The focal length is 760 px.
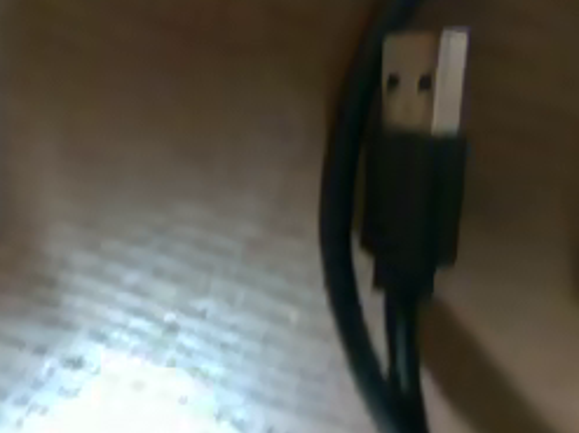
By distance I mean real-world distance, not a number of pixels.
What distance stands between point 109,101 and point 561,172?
69mm

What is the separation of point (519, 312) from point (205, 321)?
0.050 metres

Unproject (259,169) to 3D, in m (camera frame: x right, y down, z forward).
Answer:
(-0.005, -0.007, 0.115)

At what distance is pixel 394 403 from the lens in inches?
4.83

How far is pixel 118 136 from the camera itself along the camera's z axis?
0.112 metres

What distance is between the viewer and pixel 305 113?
11.3 centimetres

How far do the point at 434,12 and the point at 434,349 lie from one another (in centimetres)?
5.3

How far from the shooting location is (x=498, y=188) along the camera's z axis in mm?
118

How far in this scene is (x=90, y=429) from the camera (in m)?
0.125

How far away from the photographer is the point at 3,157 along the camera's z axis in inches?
4.40

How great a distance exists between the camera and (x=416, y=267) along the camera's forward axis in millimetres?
109

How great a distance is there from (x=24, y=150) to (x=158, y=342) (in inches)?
1.43

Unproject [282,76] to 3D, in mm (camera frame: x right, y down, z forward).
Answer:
(-1, -21, 111)

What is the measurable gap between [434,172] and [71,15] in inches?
2.20

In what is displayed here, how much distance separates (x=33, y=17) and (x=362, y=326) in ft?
0.222

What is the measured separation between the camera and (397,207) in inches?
4.24

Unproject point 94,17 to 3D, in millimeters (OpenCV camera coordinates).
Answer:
(-28, -29, 107)

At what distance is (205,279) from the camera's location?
0.119 meters
